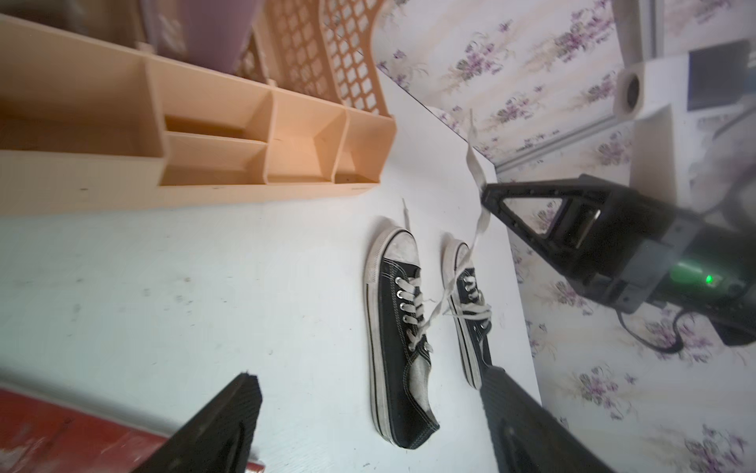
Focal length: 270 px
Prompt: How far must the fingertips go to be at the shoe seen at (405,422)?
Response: roughly 0.269 m

